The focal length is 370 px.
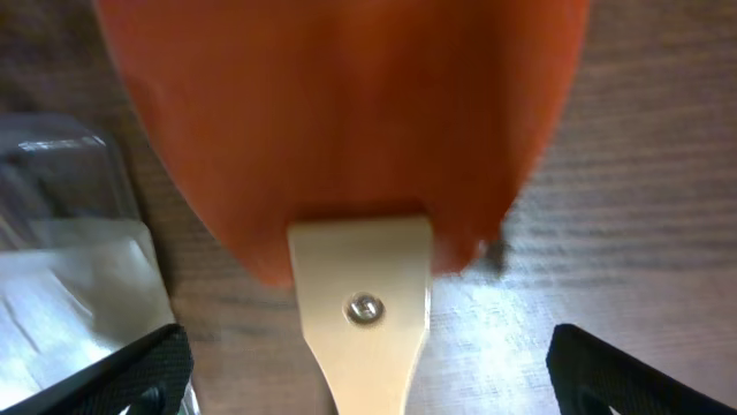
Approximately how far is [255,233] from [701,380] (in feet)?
0.52

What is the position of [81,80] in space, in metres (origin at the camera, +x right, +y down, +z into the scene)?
(-0.069, -0.031, 0.090)

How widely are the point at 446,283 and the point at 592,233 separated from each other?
0.147 feet

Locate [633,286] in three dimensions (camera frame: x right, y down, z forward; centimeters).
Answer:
(8.4, 2.5, 11.5)

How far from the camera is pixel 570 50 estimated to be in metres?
0.08

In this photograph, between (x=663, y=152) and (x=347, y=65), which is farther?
(x=663, y=152)

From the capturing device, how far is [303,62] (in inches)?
3.09

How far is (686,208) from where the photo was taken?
0.11 metres

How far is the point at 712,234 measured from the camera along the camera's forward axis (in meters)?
0.11

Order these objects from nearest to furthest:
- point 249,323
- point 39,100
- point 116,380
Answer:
point 116,380, point 39,100, point 249,323

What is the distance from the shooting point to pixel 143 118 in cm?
8.2

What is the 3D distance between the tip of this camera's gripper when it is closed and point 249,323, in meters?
0.04

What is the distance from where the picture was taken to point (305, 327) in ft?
0.32

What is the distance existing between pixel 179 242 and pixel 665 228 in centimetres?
14.1

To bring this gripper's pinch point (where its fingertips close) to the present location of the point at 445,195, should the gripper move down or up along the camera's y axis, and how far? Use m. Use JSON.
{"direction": "up", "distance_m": 0.037}

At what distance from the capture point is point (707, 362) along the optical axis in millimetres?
127

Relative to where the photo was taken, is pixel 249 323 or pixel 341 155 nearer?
pixel 341 155

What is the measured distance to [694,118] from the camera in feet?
0.32

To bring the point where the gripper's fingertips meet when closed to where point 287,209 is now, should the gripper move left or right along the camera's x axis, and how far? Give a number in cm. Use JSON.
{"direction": "left", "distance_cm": 1.8}

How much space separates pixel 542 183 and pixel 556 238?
1.8 centimetres

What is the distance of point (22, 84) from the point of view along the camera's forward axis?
0.09m

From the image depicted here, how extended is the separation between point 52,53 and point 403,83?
8.4 cm

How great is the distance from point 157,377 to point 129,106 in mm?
65

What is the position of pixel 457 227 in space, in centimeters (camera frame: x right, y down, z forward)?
(2.3, 0.5, 9.1)

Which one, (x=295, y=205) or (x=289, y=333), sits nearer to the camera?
(x=295, y=205)

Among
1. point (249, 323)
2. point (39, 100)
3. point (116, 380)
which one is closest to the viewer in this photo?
point (116, 380)

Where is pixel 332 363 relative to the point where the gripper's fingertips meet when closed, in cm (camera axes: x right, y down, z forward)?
(-0.9, 0.8, 0.7)
